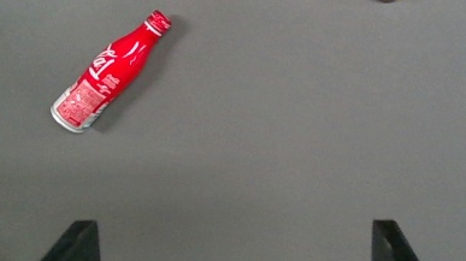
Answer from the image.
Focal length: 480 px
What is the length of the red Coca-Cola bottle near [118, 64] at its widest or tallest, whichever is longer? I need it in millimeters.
180 millimeters
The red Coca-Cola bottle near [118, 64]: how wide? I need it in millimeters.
46 millimeters
